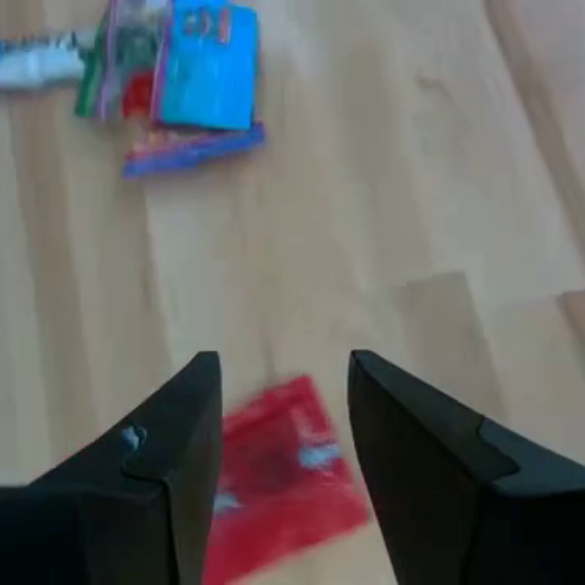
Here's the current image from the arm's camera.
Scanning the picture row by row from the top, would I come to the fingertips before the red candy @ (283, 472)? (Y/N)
Y
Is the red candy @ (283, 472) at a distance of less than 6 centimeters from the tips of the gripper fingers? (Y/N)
N
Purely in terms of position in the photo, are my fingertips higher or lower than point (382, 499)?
higher
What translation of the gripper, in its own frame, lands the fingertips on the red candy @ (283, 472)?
right: 0.4 centimeters, down: 9.0 centimeters, forward: 8.1 centimeters
